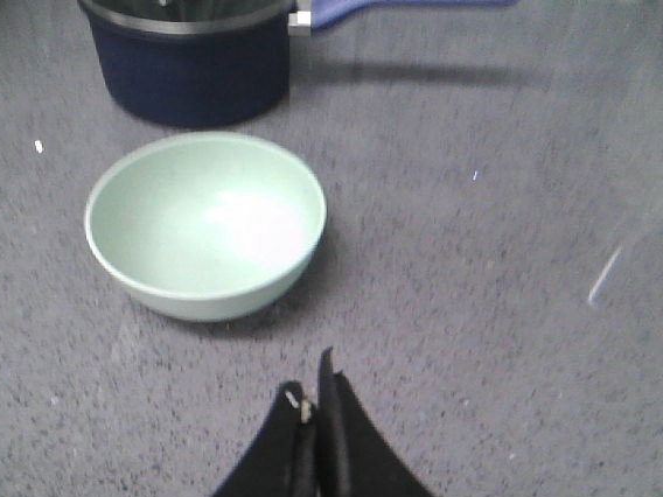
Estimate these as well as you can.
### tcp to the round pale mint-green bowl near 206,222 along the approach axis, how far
27.8 cm forward.

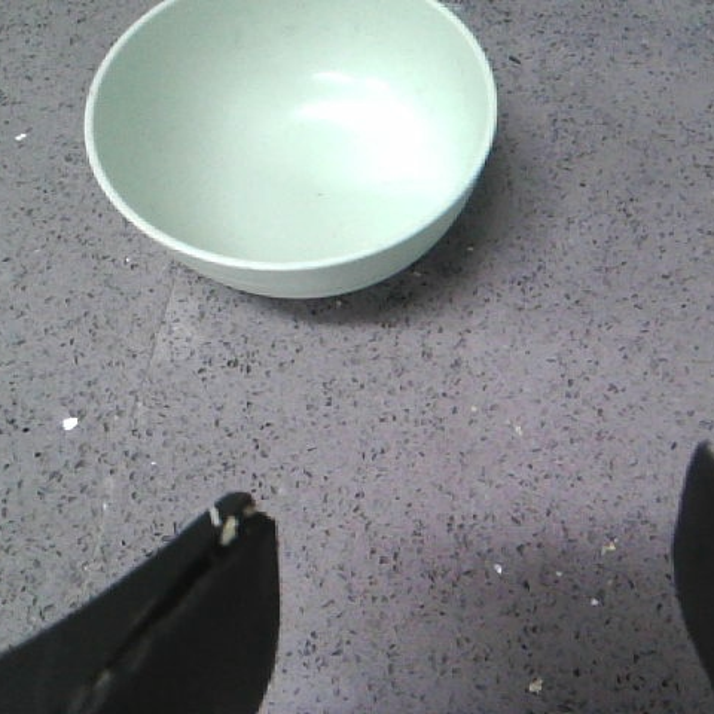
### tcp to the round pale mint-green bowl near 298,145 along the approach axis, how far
21.6 cm forward.

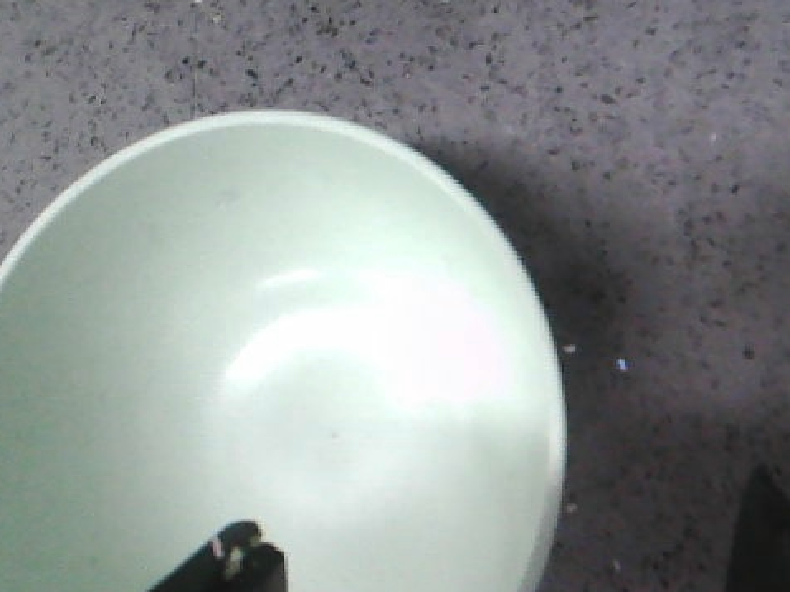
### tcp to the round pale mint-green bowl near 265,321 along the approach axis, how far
11.1 cm forward.

